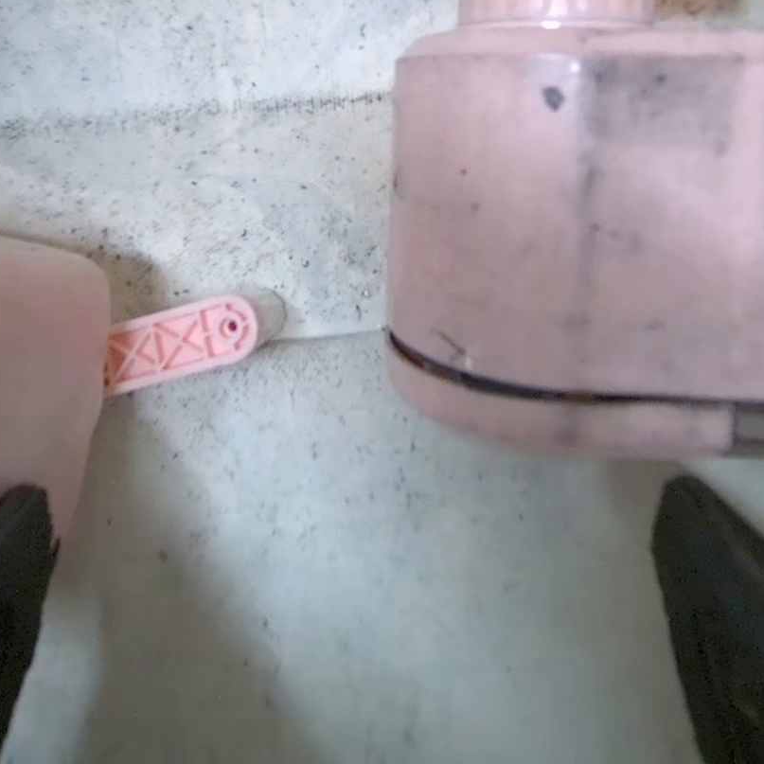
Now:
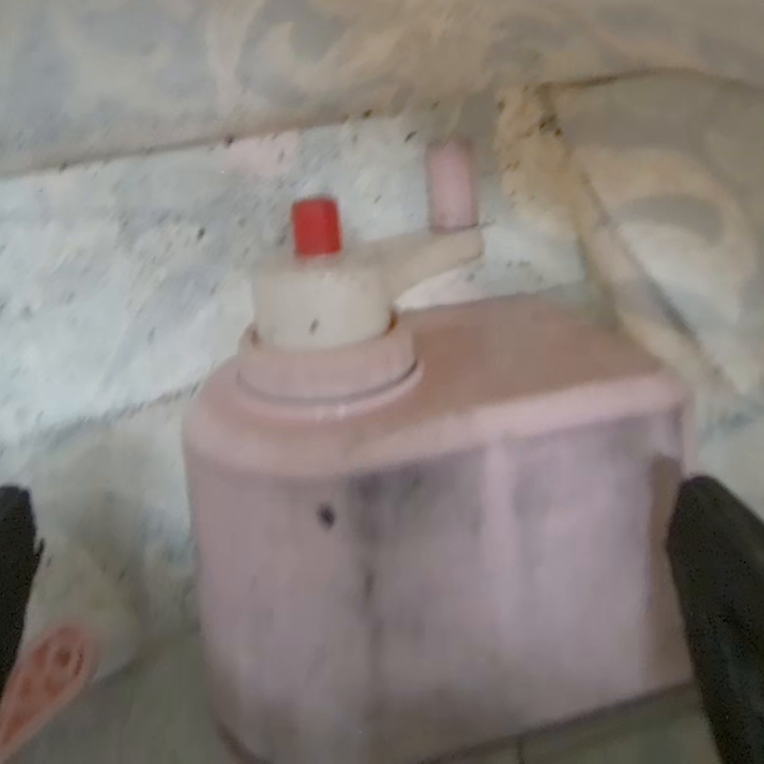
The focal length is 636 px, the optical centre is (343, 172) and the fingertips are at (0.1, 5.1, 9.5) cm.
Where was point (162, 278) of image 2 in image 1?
out of view
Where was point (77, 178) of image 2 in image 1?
out of view
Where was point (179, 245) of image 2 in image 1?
out of view
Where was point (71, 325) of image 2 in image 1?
[290, 3]
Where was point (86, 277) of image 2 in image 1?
out of view
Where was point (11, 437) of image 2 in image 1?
[226, 101]
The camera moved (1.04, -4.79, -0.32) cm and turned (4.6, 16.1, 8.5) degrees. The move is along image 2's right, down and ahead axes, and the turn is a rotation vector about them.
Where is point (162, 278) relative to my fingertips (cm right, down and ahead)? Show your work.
Match in image 1: out of view, so can't triangulate
Depth by eye ≈ 13.9 cm
Right of the camera = (x − centre x) × depth ÷ focal length = (162 − 343) × 13.9 ÷ 636 = -4.0 cm
Down from the camera = (y − centre y) × depth ÷ focal length = (278 − 172) × 13.9 ÷ 636 = 2.3 cm
Offset = (right, down, depth) − fingertips = (-4.0, 2.3, 13.9) − (0.1, 5.1, 9.5) = (-4.1, -2.8, 4.4) cm
Would the fingertips close on that exact spot? no
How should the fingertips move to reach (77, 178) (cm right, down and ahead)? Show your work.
Match in image 1: out of view, so can't triangulate
Depth by eye ≈ 13.6 cm
Right of the camera = (x − centre x) × depth ÷ focal length = (77 − 343) × 13.6 ÷ 636 = -5.7 cm
Down from the camera = (y − centre y) × depth ÷ focal length = (178 − 172) × 13.6 ÷ 636 = 0.1 cm
Offset = (right, down, depth) − fingertips = (-5.7, 0.1, 13.6) − (0.1, 5.1, 9.5) = (-5.8, -5.0, 4.1) cm
Would the fingertips close on that exact spot? no
